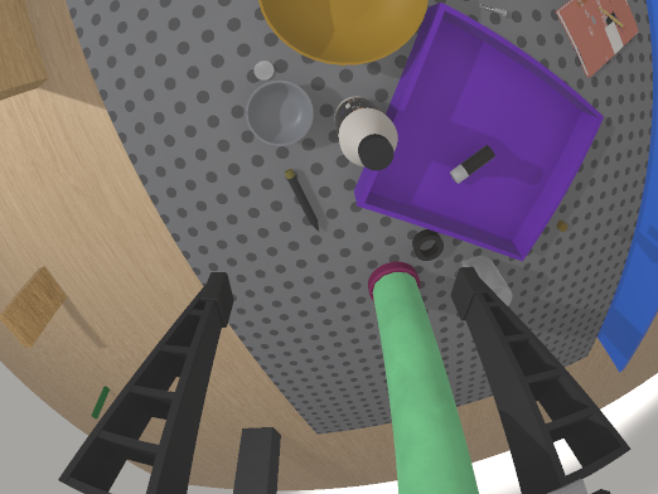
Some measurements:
**Question:** Give the depth of the bottle near (362, 129) relative to the camera. Report lengths in inches.
**Answer:** around 10.9 inches

**Question:** What's the z-distance of pixel (172, 49) from the camera (inches)?
**Answer:** around 12.9 inches

**Question:** closer one? the coin near (264, 69) / the battery near (472, 164)
**Answer:** the coin

**Question:** Measure the straight-line distance from pixel (318, 150) to the coin near (264, 69). Report lengths in inches.
**Answer:** around 5.1 inches

**Question:** What is the depth value of the tray near (472, 115) (inches)?
**Answer:** around 15.3 inches

